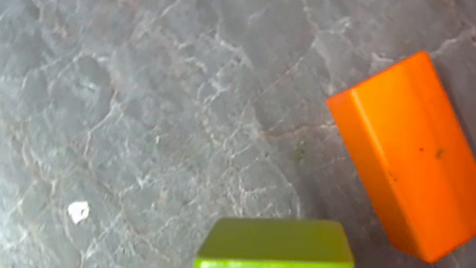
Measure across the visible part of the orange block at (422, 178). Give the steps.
Physical size ≈ 5.9 cm
Opposite edges: (376, 74), (454, 249)
Size in pixels = √((454 − 376)² + (249 − 74)²) = 192 px
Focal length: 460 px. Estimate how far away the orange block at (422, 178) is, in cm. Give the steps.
Depth = focal length × physical size ÷ size in pixels = 460 × 5.9 ÷ 192 = 14.1 cm
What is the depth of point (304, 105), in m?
0.18
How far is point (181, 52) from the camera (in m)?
0.17
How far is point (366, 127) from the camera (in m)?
0.15
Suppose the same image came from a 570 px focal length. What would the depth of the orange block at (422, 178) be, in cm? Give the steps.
Depth = focal length × physical size ÷ size in pixels = 570 × 5.9 ÷ 192 = 17.5 cm
